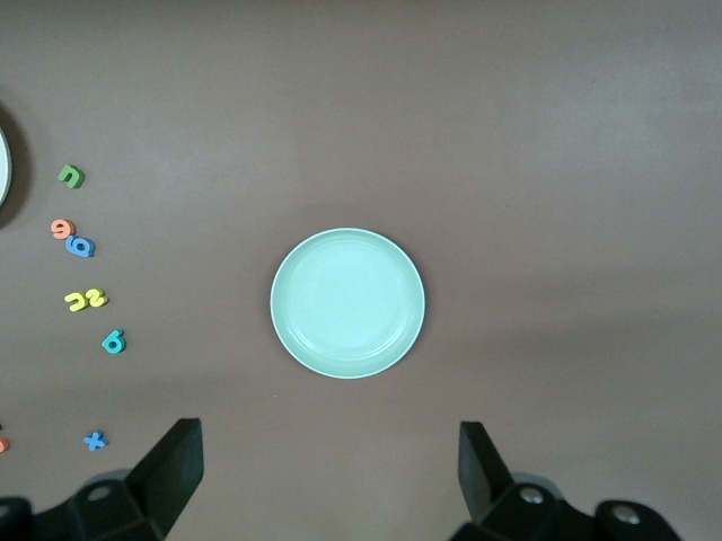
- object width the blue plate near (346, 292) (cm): 20
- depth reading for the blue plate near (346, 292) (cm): 58
